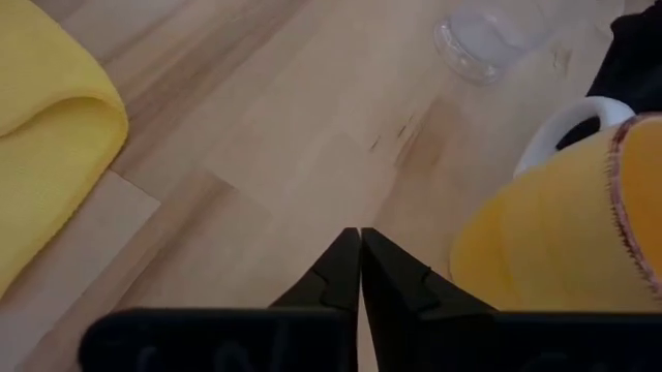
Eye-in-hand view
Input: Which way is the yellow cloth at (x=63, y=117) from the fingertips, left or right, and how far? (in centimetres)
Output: left 12.9
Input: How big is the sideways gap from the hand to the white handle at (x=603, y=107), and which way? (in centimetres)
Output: right 13.0
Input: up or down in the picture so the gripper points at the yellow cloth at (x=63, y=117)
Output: up
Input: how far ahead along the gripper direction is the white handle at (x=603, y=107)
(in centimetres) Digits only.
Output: 8.0
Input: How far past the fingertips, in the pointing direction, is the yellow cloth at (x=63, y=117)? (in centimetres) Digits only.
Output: 5.1
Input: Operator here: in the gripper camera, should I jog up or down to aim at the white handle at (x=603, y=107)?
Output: up
